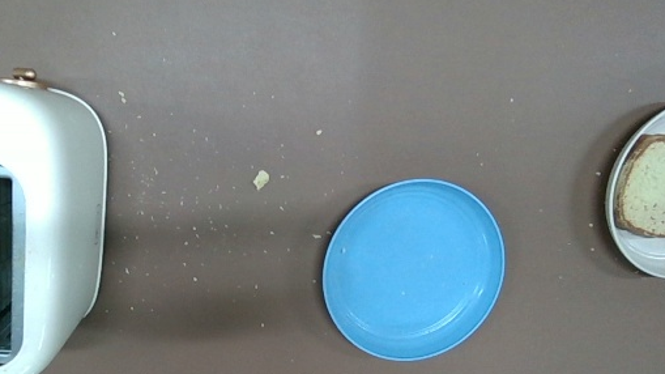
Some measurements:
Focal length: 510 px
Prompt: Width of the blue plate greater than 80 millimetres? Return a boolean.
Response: true

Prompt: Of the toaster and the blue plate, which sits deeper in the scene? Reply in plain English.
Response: The farther one is the blue plate.

